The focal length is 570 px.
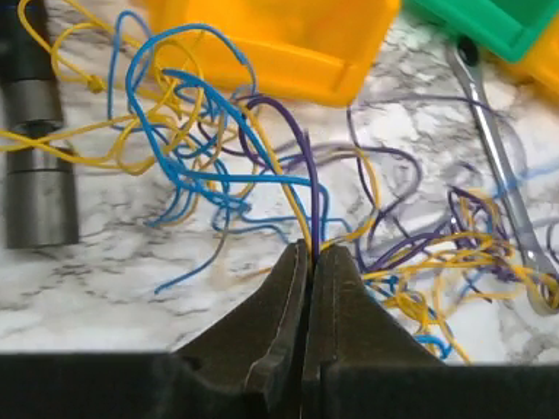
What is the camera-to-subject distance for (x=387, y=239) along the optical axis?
0.361m

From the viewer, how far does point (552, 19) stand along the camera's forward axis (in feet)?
1.350

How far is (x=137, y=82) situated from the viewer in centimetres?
28.4

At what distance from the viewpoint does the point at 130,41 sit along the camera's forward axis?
296mm

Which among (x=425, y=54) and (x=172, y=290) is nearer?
(x=172, y=290)

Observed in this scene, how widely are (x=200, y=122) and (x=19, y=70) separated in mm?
84

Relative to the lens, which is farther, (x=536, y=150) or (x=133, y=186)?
(x=536, y=150)

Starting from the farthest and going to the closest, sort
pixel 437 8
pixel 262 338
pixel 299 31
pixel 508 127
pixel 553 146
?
pixel 553 146, pixel 508 127, pixel 437 8, pixel 299 31, pixel 262 338

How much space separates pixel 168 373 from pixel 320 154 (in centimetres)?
31.9

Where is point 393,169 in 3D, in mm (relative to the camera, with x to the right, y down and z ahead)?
(77, -27, 377)

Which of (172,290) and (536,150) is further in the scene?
(536,150)

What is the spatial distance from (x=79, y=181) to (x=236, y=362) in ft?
0.715

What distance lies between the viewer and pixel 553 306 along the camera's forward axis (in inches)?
16.86

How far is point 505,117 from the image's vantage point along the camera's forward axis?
0.459 metres

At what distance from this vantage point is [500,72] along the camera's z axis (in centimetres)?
46.7

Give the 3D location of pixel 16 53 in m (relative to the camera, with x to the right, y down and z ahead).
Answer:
(-0.109, -0.066, 0.247)

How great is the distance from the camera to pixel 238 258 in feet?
1.002

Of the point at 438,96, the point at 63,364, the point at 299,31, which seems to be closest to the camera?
the point at 63,364

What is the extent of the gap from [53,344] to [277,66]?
0.167m

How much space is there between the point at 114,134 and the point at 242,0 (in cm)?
11.7

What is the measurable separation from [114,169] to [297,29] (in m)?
0.150

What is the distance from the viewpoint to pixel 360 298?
101 millimetres

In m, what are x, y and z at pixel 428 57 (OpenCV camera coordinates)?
(0.114, -0.116, 0.421)
